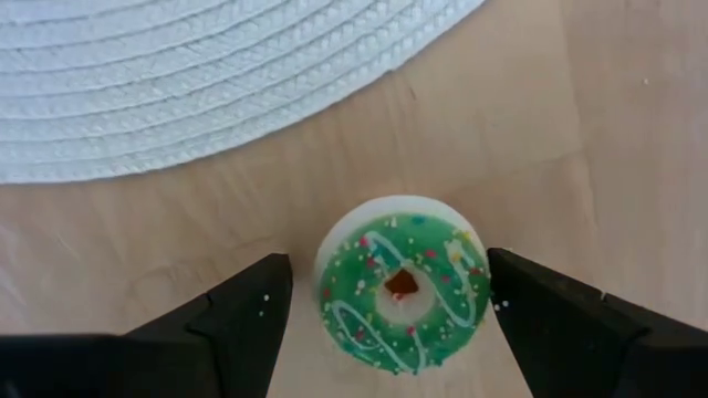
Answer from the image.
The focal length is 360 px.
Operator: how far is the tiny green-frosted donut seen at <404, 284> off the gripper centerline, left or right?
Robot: right: 0.2 cm
